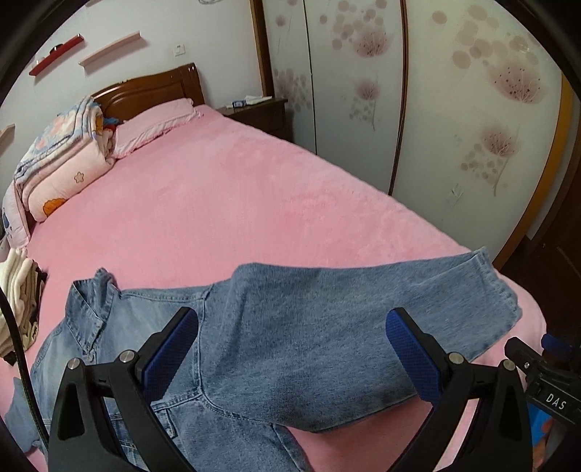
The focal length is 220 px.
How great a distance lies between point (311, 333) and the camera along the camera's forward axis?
23.4cm

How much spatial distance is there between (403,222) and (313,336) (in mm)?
258

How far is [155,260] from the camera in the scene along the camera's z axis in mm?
364

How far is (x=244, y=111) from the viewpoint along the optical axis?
1.267 meters

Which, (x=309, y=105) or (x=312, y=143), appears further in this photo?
(x=312, y=143)

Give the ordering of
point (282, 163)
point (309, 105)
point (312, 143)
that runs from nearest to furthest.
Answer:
point (282, 163)
point (309, 105)
point (312, 143)

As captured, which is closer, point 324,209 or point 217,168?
point 324,209

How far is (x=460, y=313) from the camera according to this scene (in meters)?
0.209

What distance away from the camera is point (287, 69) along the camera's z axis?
128.0 centimetres

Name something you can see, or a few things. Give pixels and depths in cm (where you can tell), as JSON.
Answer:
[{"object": "wooden headboard", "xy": [152, 86], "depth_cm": 102.6}, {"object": "pink bed", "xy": [217, 203], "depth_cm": 45.7}, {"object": "cuff", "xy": [490, 286]}, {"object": "nightstand", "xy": [261, 112], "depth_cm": 134.7}, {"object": "light blue denim jacket", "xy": [120, 337], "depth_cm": 25.0}, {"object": "folded floral quilt", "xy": [61, 163]}]

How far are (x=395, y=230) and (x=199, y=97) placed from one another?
1621 mm

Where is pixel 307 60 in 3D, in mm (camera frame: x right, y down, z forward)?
(117, -1188, 1057)

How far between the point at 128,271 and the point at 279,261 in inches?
11.82

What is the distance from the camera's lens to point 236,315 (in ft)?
0.720

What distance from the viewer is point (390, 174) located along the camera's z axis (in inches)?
41.62

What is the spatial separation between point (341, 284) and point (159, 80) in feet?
5.621

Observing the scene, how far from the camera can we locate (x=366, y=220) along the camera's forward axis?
364 mm

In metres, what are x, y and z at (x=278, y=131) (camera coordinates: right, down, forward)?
(-0.085, -0.883, 1.564)
